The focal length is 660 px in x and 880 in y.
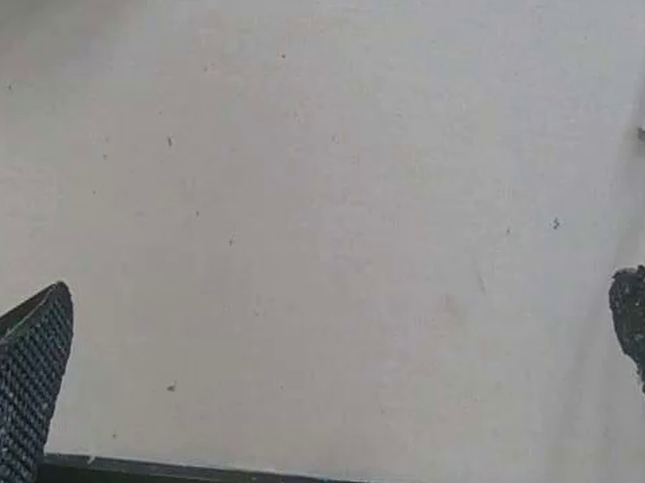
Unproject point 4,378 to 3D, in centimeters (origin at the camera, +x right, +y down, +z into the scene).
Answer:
(-4.8, 1.6, 9.5)

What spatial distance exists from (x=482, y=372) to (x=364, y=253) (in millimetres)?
120

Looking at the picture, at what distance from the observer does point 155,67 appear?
0.421m

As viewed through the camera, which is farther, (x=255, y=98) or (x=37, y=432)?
(x=255, y=98)

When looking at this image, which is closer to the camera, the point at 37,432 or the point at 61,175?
the point at 37,432

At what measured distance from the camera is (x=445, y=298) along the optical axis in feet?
1.570

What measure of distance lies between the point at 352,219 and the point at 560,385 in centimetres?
19.2

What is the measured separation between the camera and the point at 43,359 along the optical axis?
10.8cm

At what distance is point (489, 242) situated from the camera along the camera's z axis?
1.519 ft

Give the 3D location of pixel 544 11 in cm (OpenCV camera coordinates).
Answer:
(13.5, -10.5, 41.0)

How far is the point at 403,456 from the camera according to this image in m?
0.527

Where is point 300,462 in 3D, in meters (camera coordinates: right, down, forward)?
(-0.019, 0.136, 0.530)

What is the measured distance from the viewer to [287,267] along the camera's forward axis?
1.544 feet

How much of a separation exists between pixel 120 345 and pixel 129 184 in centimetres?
10.3

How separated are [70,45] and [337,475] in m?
0.319

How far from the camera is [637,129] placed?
1.425 feet

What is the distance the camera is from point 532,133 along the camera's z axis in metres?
0.437

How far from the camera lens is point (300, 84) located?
1.397 ft

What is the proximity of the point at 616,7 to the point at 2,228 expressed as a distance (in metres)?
0.425

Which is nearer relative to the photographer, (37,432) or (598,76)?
(37,432)

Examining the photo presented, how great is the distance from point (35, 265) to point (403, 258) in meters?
0.269
